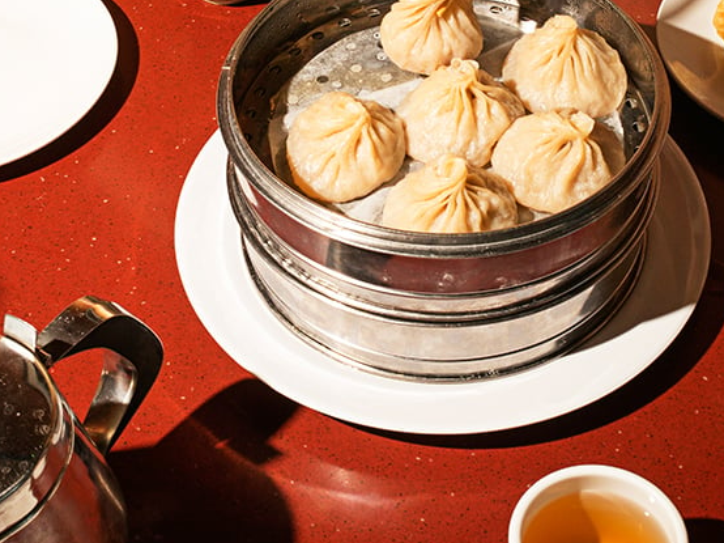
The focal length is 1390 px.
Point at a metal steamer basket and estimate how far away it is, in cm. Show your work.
Pixel: (421, 268)
Endpoints: (239, 37), (605, 319)
Apparent size = √((605 − 239)² + (319 − 37)²) = 462 px
True size ≈ 20.6 cm
Depth = focal length × true size ÷ apparent size = 1390 × 20.6 ÷ 462 = 62.0 cm
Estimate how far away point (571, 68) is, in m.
0.662
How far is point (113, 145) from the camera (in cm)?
76.6
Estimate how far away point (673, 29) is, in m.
0.789
